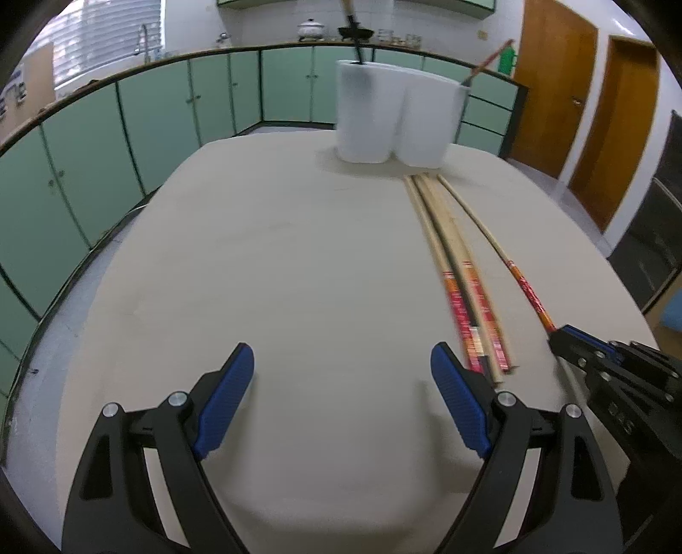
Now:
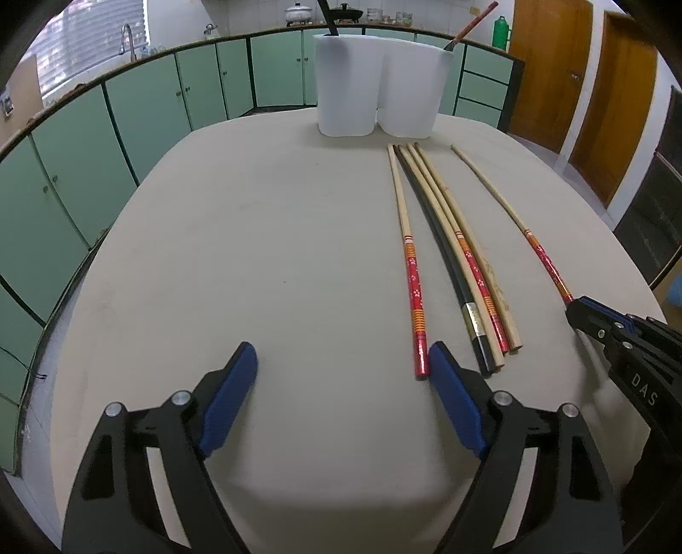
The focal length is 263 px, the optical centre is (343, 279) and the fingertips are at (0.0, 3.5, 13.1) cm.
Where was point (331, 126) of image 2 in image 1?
[351, 153]
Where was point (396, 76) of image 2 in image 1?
[415, 107]
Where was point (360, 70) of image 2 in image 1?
[383, 101]
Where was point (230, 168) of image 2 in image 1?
[254, 185]
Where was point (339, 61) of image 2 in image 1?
[363, 90]
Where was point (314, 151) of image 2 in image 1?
[334, 176]
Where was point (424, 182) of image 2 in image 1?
[437, 212]
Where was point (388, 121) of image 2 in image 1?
[402, 150]
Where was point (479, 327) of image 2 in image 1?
[482, 348]
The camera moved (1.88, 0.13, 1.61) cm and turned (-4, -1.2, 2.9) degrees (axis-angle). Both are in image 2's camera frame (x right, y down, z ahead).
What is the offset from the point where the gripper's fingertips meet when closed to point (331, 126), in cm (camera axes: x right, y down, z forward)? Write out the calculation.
Same point in image 1: (351, 153)
Lens distortion: large, but it mostly cancels out here
Without the rotation = (351, 153) rotated by (4, 1.2, -2.9) degrees = (350, 129)
Parallax in x = 350 - 331 = 19 px
Pixels from centre = 350 - 343 = 7 px
Depth = (focal length * move right - pixels from centre * move ahead) / parallax = (263 * 1.88 - 7 * 1.61) / 19 = (494.44 - 11.27) / 19 = 483.17 / 19 = 25.4 cm
Right of the camera ~ -1.3 cm
Down from the camera ~ -16.8 cm
Offset = (right, down, depth) - fingertips = (-1.3, -16.8, 25.4) - (0.0, 3.5, 13.1) = (-1.3, -20.3, 12.3) cm
If I closed now, would that point be between the fingertips? no
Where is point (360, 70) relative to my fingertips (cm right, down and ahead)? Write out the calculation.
Same point in image 1: (383, 101)
Lens distortion: too large to triangulate
Depth by eye ~ 20.1 cm
Right of the camera ~ 1.7 cm
Down from the camera ~ -20.9 cm
Offset = (right, down, depth) - fingertips = (1.7, -20.9, 20.1) - (0.0, 3.5, 13.1) = (1.7, -24.4, 7.0) cm
If I closed now, would that point be between the fingertips? no
